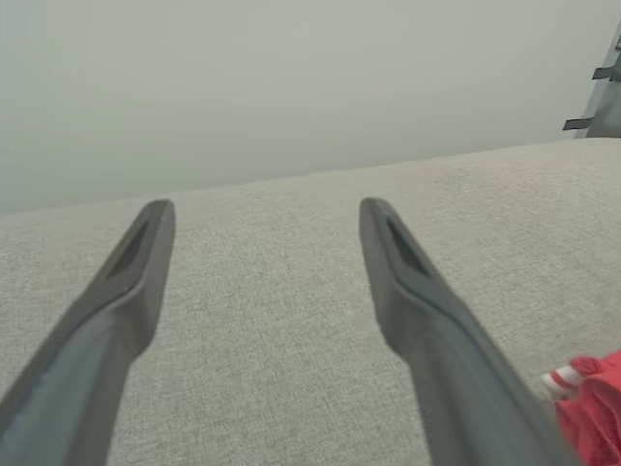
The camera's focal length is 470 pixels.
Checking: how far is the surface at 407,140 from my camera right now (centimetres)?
76.1

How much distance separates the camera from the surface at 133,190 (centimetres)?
63.1

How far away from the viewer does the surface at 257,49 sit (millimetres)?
581

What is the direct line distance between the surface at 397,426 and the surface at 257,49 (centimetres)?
48.5

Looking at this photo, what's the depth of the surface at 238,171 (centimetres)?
67.7

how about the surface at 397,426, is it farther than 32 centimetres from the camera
no

